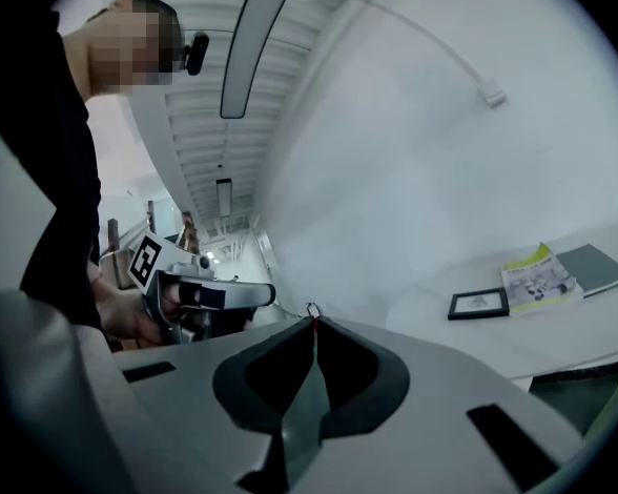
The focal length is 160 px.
i need the depth for the point at (268, 206)
I need it in meters.
=> 2.39 m
Order the point at (314, 160) and the point at (276, 279) by distance to the camera: which is closest?
=> the point at (314, 160)
From the camera, how far is the point at (311, 271), in meters?
=> 1.79 m
